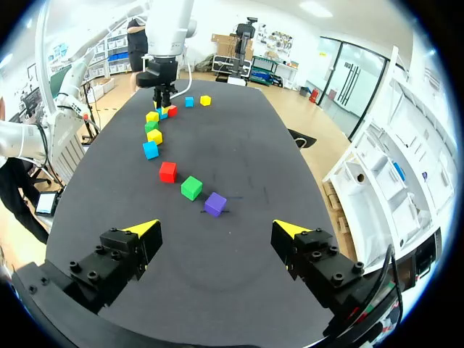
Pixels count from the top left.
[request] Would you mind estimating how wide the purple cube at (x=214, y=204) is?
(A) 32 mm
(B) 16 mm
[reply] (A)
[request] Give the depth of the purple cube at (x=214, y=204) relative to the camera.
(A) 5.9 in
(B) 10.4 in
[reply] (B)
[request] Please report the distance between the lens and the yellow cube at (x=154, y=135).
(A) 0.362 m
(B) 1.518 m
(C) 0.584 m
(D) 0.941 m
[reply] (A)
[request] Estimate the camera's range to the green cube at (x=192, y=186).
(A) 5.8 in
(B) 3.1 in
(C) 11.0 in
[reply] (C)
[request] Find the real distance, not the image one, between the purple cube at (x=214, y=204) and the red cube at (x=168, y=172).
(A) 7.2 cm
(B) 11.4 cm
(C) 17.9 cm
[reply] (B)
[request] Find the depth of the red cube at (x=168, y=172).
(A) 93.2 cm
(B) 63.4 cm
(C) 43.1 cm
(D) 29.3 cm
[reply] (D)
